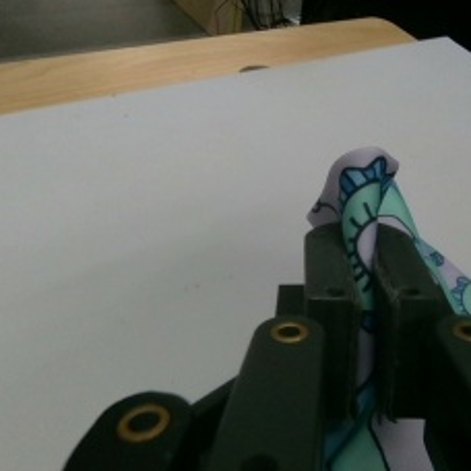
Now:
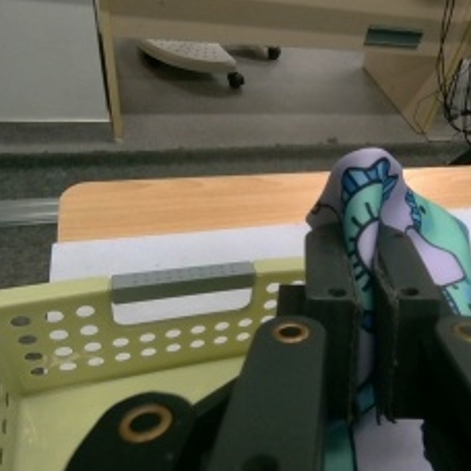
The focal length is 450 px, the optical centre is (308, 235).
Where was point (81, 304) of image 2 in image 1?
out of view
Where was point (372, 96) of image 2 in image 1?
[169, 15]
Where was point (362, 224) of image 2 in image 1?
moved
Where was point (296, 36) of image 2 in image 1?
out of view
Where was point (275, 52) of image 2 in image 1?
out of view
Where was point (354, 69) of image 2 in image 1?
out of view
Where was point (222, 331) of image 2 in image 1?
out of view
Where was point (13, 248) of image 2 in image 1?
out of view
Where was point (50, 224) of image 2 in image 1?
out of view
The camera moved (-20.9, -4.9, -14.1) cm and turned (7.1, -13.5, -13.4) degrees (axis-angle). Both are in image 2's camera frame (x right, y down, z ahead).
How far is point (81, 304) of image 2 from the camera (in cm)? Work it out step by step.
In image 1: out of view, so can't triangulate
Depth by eye: about 23.4 cm
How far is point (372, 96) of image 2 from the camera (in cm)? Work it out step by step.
In image 1: (169, 15)
Lens distortion: small
Corrected for the turn = (169, 15) rotated by (-7.1, 13.5, 13.4) degrees = (326, 74)
Disparity in x = 326 - 372 = -46 px
Pixels from centre = 326 - 308 = 18 px
Depth = (focal length * move right - pixels from centre * move ahead) / disparity = (450 * (-20.9) - 18 * (-14.1)) / (-46) = (-9405 - (-253.8)) / (-46) = -9151.2 / (-46) = 198.9 cm
